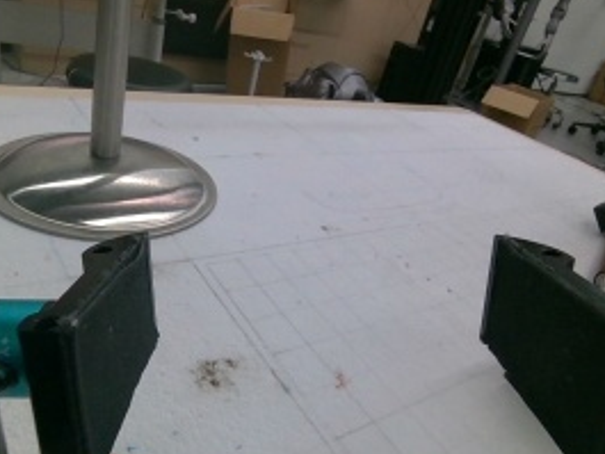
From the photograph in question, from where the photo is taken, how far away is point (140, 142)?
38.0 centimetres

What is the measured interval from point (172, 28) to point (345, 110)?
2286 mm

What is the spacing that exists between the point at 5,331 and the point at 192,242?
21.7 centimetres

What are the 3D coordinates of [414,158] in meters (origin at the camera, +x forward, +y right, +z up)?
(0.519, 0.114, 0.070)

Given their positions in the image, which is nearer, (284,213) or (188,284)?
(188,284)

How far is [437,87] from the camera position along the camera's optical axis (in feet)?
5.28

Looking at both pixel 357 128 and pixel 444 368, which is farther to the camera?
pixel 357 128

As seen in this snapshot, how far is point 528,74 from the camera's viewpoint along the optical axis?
3736 millimetres

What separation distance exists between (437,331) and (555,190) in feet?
1.16

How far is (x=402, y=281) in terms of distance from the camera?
30.6cm

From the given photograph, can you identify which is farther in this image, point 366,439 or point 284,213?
point 284,213

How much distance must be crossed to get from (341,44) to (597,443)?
131.89 inches

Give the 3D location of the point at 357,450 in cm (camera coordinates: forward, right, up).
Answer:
(19.1, 2.1, -8.7)

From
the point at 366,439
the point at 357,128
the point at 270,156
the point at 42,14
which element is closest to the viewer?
the point at 366,439

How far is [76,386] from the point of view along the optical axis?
0.06 m

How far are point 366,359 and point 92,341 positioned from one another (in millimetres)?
186

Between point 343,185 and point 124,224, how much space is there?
19.5 centimetres

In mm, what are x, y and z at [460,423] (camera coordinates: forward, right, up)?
(217, 68, -85)

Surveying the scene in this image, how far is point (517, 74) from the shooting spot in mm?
3769

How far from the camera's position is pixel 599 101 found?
4399 mm

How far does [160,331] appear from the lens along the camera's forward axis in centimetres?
21.8

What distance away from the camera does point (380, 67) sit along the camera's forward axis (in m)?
3.52

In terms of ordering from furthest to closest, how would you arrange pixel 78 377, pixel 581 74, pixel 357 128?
pixel 581 74 → pixel 357 128 → pixel 78 377
